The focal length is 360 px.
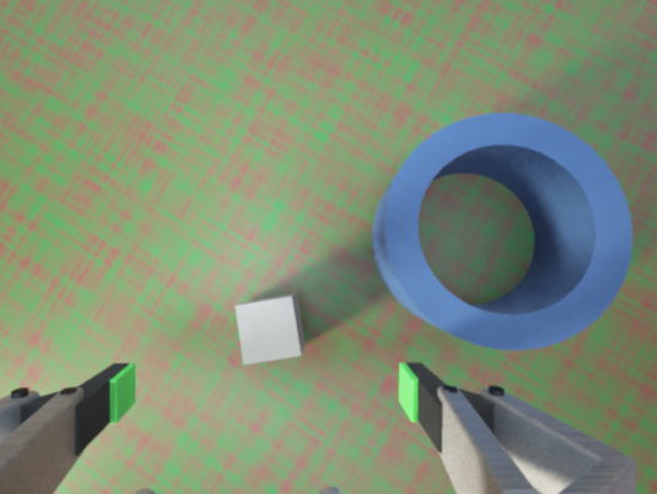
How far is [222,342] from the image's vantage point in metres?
0.21

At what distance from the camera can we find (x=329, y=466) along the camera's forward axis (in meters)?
0.21

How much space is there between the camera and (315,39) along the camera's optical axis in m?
0.22

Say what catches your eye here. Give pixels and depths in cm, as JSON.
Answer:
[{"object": "block", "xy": [270, 329], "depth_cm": 18.2}]

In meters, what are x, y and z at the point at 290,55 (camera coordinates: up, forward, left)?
(0.121, 0.223, 0.024)

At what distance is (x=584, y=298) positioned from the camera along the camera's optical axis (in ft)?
0.54

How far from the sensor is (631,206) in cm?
21.5

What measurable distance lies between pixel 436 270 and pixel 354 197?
2.48 inches

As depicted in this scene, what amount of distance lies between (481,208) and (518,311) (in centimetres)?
6.7

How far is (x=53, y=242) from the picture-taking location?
0.21 meters

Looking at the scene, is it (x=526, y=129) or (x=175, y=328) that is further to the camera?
(x=175, y=328)

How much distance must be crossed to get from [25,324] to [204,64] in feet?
0.64

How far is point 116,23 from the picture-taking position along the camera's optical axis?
0.739 ft

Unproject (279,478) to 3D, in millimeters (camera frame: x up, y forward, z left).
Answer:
(-128, 206, 28)

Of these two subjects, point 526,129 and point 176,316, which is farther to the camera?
point 176,316

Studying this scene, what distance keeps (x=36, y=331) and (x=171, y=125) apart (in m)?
0.15

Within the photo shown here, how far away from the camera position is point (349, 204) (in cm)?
21.6
